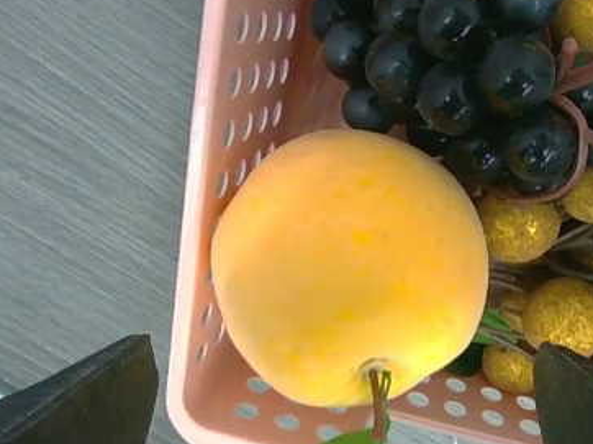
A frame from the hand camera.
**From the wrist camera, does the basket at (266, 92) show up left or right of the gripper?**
left

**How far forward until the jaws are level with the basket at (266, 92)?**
10.0 cm

